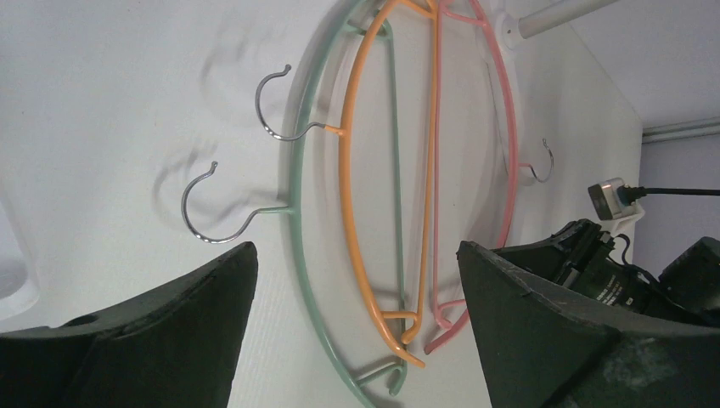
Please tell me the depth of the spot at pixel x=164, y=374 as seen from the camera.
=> About 7.9 centimeters
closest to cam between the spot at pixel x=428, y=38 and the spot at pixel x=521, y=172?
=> The spot at pixel x=428, y=38
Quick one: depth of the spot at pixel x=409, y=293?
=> About 36.6 centimeters
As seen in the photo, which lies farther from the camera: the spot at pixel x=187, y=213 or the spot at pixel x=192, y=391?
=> The spot at pixel x=187, y=213
